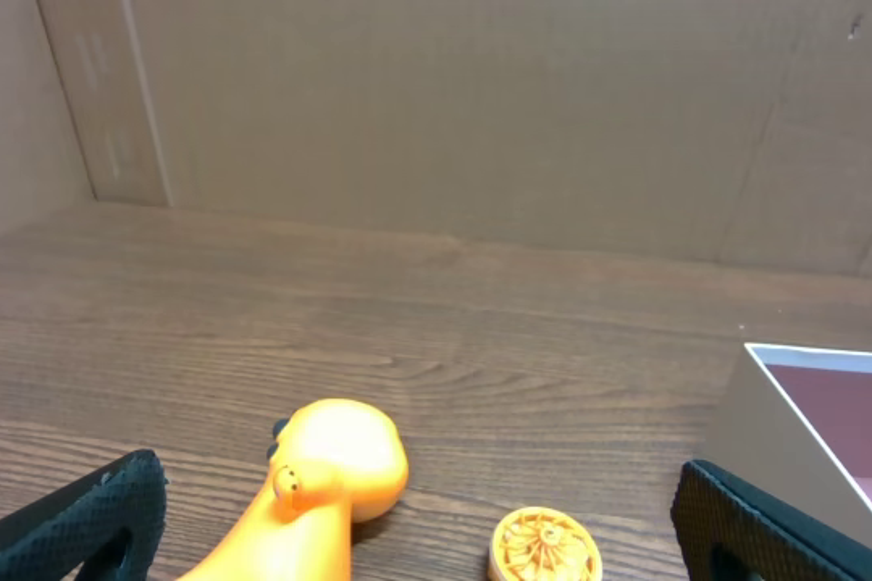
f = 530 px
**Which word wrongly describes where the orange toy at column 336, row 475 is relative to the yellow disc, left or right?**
right

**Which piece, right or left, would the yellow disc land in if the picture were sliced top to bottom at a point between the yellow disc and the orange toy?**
right

